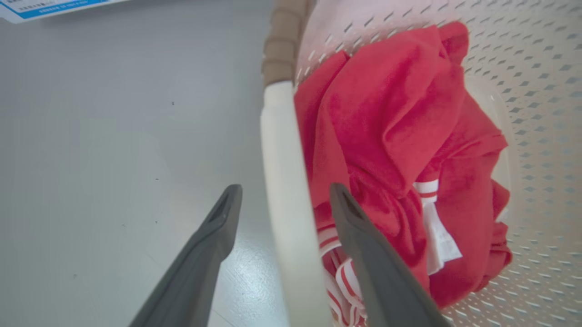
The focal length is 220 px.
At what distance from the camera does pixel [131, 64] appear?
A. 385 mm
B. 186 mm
B
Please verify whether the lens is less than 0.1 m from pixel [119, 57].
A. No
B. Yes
A
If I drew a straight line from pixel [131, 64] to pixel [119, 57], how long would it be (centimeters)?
1.2 cm
